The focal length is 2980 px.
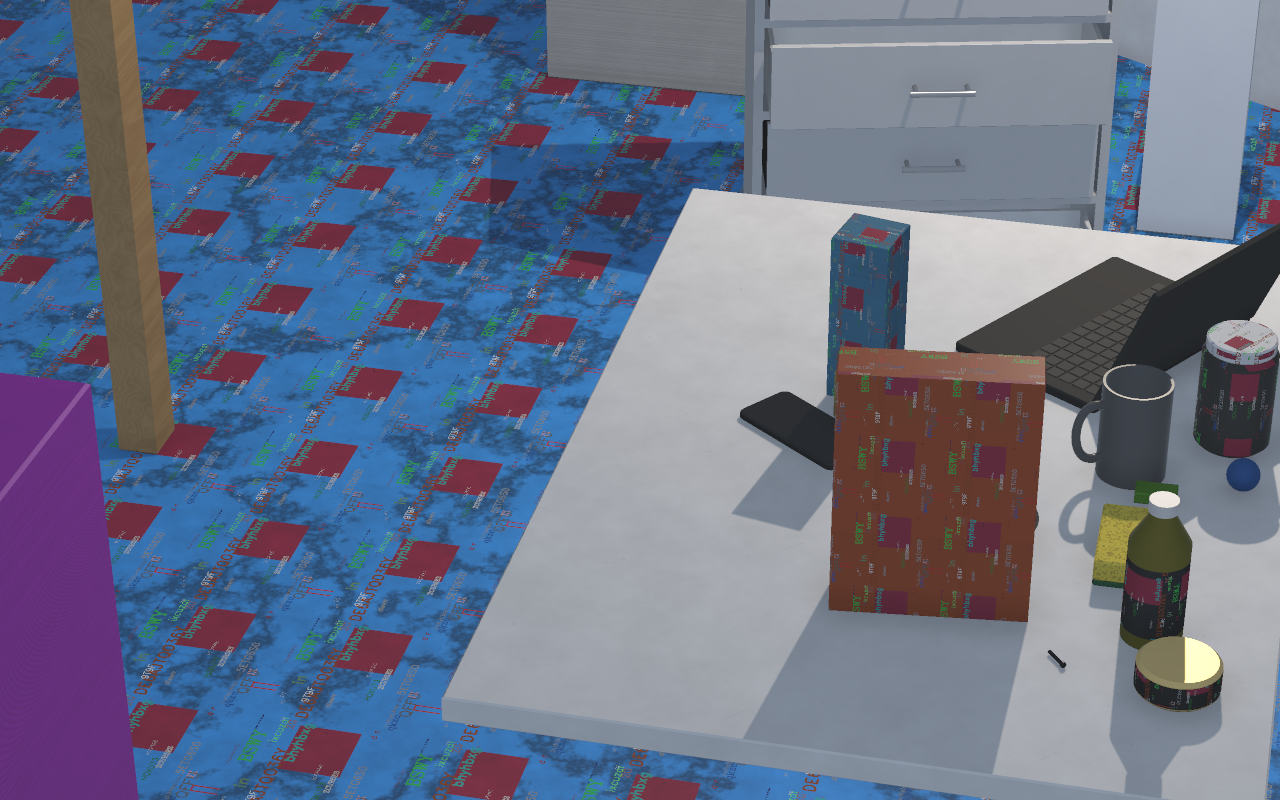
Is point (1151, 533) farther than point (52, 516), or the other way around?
point (52, 516)

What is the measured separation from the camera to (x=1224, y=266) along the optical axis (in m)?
3.312

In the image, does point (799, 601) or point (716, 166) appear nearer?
point (799, 601)

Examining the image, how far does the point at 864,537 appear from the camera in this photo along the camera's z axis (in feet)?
9.800

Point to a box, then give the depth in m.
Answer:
(867,287), 3.310 m

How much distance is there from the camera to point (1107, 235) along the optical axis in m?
3.735

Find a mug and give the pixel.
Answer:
(1130, 426)

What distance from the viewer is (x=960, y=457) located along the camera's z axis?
9.601 ft

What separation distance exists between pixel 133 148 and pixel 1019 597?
1.946 m

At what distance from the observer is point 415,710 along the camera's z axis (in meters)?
4.142

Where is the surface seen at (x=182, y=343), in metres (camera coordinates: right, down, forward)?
(-0.771, -0.095, 5.023)

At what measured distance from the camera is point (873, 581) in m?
3.013

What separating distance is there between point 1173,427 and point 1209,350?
0.431 ft

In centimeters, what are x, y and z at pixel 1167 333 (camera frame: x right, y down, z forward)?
(59.2, -7.5, 334.3)

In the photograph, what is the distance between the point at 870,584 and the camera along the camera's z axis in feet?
9.893

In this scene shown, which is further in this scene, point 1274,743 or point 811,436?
point 1274,743

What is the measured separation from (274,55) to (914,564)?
3306mm

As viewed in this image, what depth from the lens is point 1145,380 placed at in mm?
3240

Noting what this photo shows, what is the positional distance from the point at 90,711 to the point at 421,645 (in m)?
0.929
